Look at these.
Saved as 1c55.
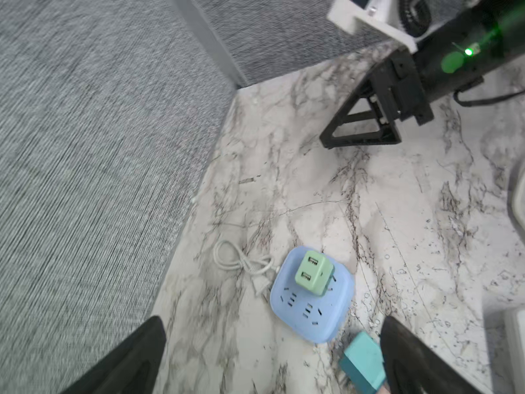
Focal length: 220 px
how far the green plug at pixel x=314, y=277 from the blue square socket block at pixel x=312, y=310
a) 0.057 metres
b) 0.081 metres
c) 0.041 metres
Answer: a
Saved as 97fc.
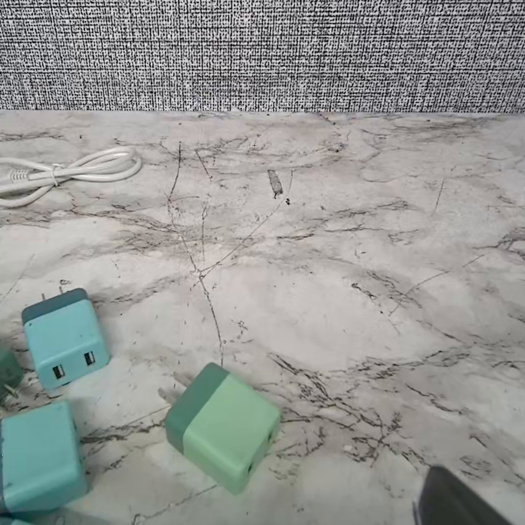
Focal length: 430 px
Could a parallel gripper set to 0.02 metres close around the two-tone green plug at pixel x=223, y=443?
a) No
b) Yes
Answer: a
